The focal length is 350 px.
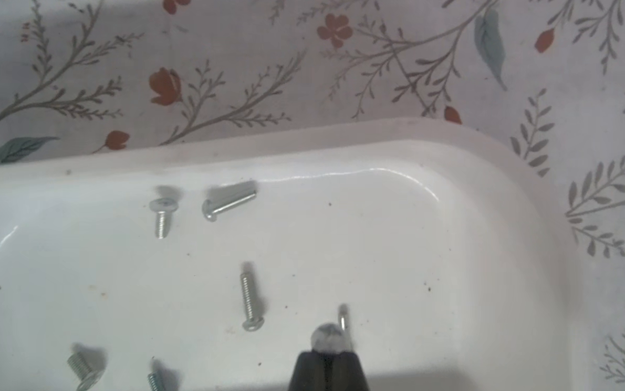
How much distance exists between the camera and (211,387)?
0.177 m

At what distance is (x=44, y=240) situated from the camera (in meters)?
0.172

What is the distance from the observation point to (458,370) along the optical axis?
0.168 meters

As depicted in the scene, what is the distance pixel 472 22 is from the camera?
150 mm

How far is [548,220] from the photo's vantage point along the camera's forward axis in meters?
0.094

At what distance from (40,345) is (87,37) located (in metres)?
0.138

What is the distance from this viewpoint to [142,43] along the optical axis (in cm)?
16.1

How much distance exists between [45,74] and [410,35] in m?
0.168

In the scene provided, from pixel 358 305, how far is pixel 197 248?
0.079 meters

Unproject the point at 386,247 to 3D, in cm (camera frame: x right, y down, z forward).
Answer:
(3.4, 2.2, 16.2)

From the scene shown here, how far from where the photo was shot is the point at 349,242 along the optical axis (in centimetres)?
16.3

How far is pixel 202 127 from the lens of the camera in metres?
0.164

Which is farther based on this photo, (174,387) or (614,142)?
(174,387)

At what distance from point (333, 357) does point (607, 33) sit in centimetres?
17.2

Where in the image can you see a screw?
(327, 338)

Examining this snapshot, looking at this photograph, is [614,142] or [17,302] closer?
[614,142]

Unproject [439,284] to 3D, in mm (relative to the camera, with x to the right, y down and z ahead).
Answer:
(59, 38, 163)
